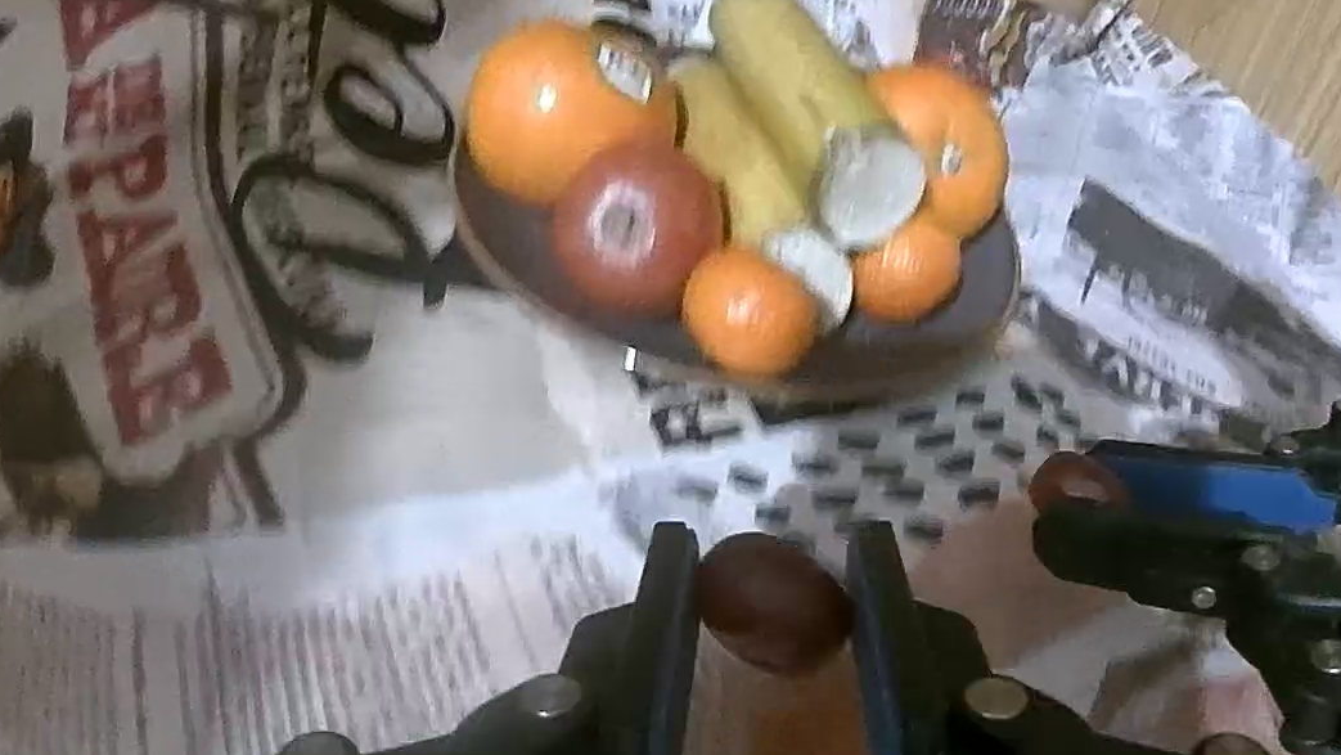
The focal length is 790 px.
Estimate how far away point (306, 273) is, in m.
0.21
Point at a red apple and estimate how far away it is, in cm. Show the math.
Position in the image: (637, 215)
Edge pixels: (588, 300), (682, 154)
Span in pixels = sqrt((682 - 588)^2 + (300 - 154)^2) = 174 px
Physical span ≈ 4.6 cm
Distance from the camera = focal length * physical span / span in pixels = 790 * 4.6 / 174 = 20.9 cm
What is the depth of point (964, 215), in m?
0.25
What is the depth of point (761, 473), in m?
0.20
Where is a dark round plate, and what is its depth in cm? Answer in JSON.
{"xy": [865, 360], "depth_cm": 22.3}
